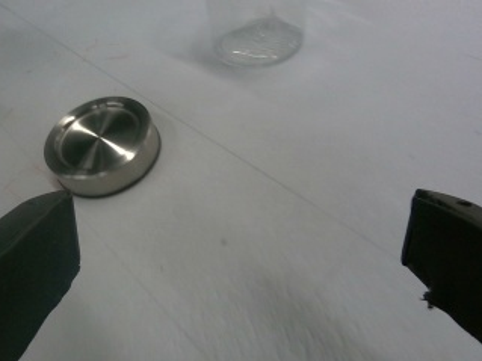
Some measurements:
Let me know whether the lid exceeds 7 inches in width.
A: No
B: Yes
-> A
